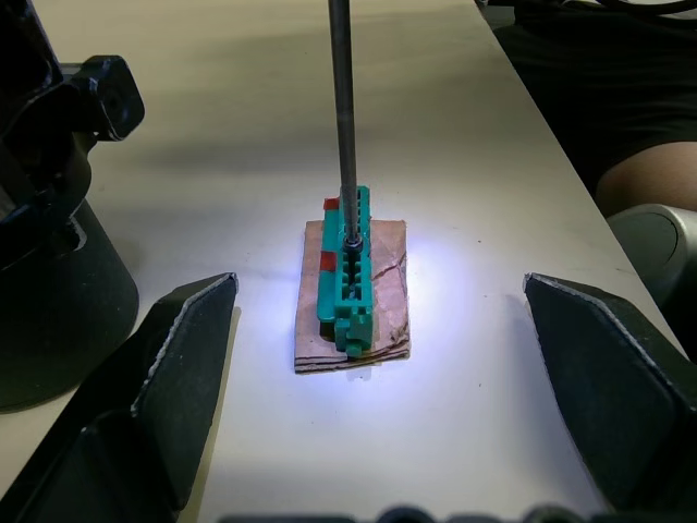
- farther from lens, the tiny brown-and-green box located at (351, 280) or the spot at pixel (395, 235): spot at pixel (395, 235)
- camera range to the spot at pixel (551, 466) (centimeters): 8.1
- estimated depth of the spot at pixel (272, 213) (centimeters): 13.6
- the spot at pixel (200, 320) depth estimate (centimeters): 8.0
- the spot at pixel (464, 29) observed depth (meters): 0.243
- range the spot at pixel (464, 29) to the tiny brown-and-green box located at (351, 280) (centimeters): 21.1
